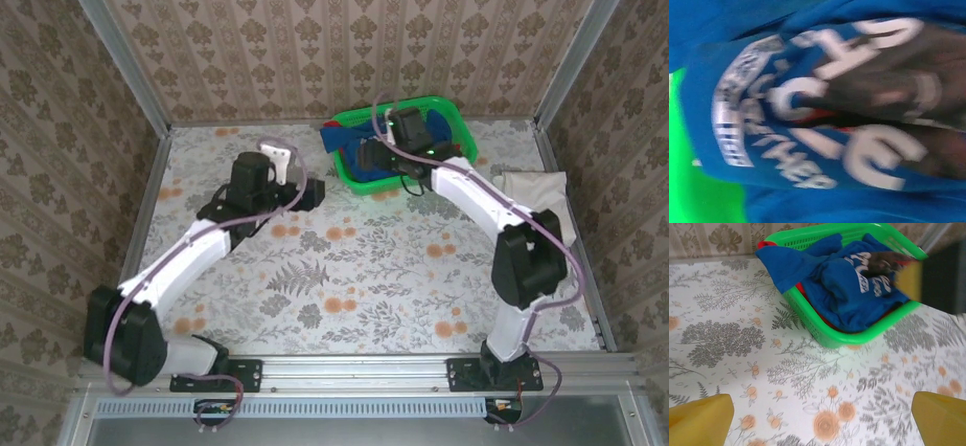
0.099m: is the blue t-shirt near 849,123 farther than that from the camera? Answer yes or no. Yes
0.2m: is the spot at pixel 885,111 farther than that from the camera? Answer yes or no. No
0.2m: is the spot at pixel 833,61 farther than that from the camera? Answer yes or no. No
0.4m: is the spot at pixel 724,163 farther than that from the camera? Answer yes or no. No
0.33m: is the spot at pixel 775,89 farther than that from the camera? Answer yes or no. No
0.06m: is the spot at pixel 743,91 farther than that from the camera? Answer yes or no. Yes
